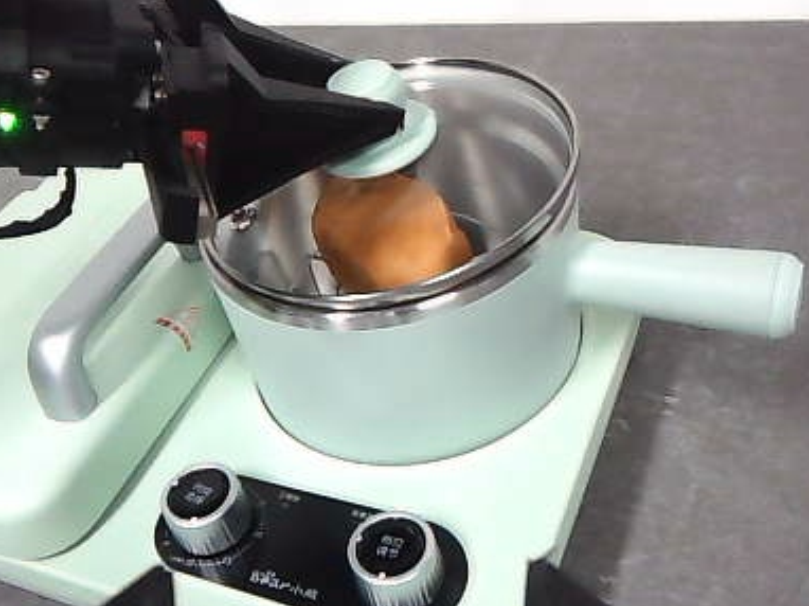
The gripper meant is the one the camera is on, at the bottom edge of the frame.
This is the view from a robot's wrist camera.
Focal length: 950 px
- Check the distance from my fingertips to the lid at pixel (496, 138).
- Approx. 324 mm.
- For the next grasp on the orange-brown potato at pixel (392, 229), shift left or shift right?
- Right.
- Tell me the gap between the fingertips and the steamer at pixel (414, 371).
- Approx. 237 mm.
- Compute the distance along the gripper's forward axis from the finger tips to the orange-brown potato at pixel (392, 229).
- Approx. 267 mm.
